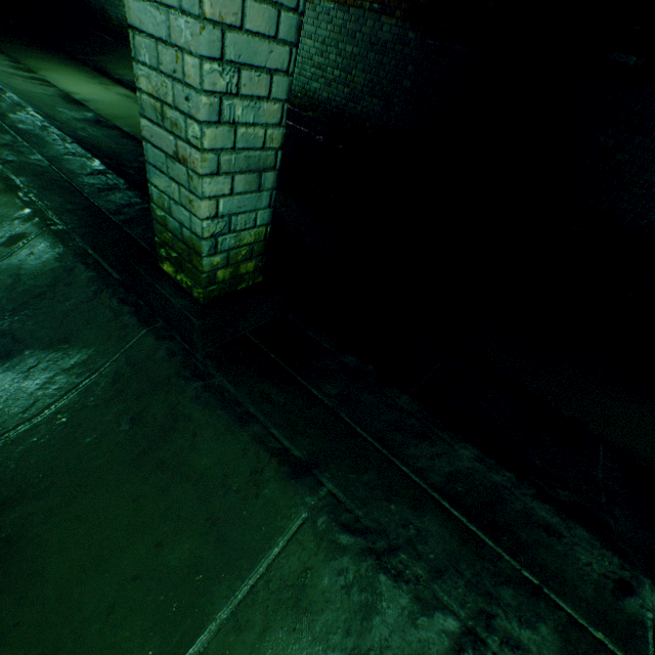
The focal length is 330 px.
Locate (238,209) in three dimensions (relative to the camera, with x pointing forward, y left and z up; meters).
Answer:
(1.52, 0.41, 0.55)

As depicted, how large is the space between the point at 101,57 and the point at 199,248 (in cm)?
1111

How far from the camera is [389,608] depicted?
1.15 metres

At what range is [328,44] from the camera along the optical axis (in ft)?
18.7

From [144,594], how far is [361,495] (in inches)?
34.8

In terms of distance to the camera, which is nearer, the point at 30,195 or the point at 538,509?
the point at 538,509

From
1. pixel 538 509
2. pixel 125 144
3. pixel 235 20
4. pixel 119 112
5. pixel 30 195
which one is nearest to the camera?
pixel 235 20

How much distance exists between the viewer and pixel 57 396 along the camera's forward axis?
5.37ft

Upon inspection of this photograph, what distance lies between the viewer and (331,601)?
118 centimetres

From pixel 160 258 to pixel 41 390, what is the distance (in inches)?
34.9

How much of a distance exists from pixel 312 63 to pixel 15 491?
7294 mm

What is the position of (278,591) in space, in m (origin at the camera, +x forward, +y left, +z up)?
(1.21, 0.18, -0.98)

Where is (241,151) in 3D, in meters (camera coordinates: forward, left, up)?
(1.36, 0.36, 0.73)

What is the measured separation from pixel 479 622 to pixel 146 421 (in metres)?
1.57

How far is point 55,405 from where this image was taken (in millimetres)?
1612

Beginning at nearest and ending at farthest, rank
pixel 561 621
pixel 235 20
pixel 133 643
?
pixel 235 20 → pixel 133 643 → pixel 561 621

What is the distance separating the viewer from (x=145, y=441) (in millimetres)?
1513

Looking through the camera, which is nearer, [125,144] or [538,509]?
[538,509]

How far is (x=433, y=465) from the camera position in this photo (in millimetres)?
1584

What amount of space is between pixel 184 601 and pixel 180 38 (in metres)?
1.95

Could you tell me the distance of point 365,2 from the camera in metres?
5.07

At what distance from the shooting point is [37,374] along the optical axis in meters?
1.71

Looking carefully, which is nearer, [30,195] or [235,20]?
[235,20]
